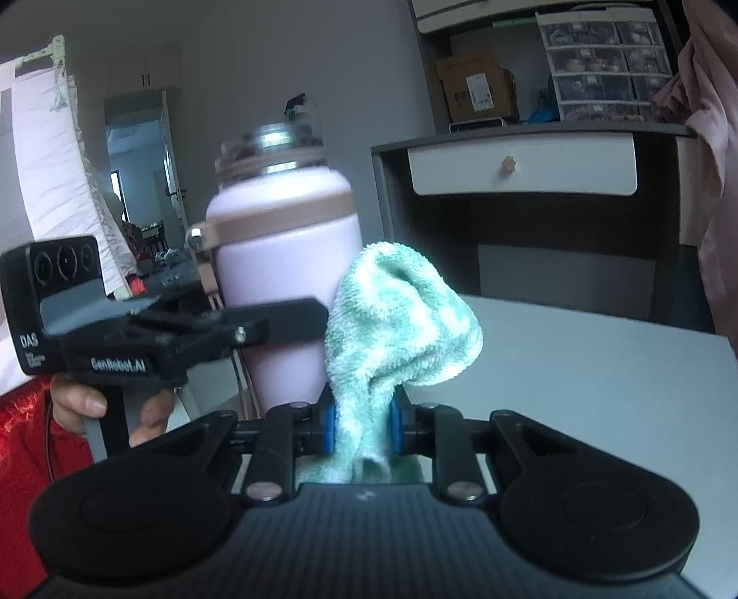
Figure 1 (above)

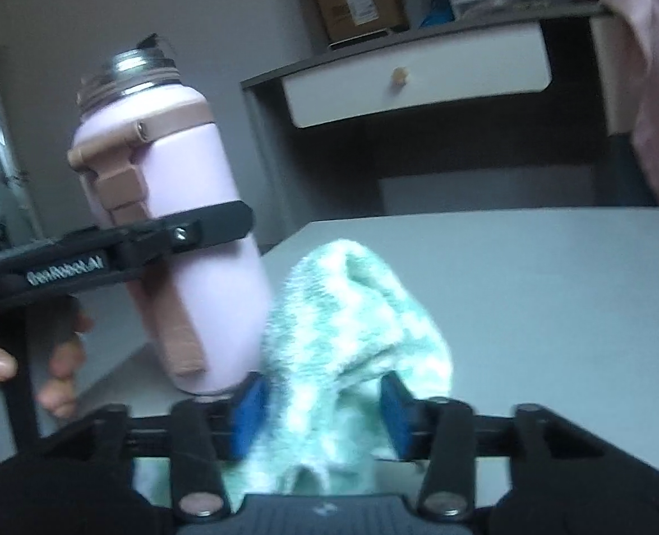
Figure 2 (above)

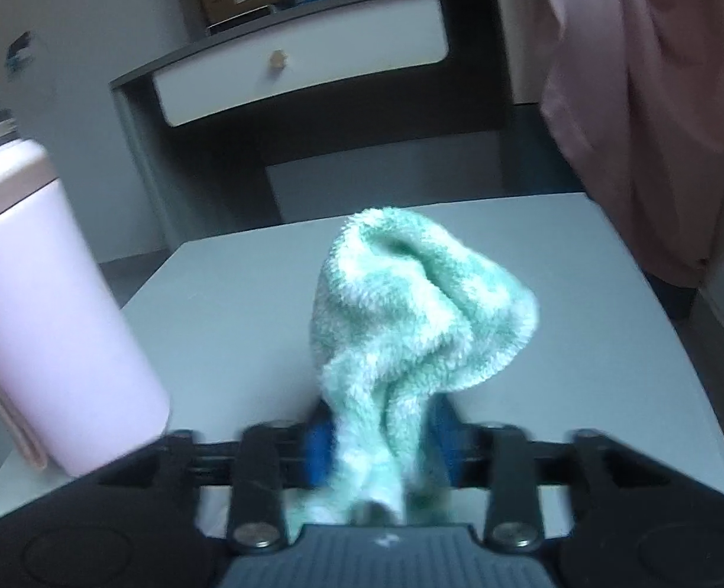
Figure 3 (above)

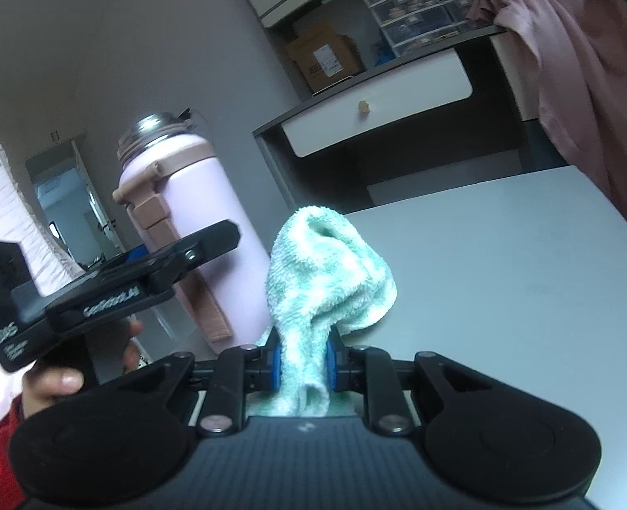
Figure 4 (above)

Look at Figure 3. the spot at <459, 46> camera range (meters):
0.63
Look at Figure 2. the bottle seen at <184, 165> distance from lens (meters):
0.18
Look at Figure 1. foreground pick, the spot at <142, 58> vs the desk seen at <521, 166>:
desk seen at <521, 166>
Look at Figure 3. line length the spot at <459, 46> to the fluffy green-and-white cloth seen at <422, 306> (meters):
0.68
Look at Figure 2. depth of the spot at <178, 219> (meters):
0.18
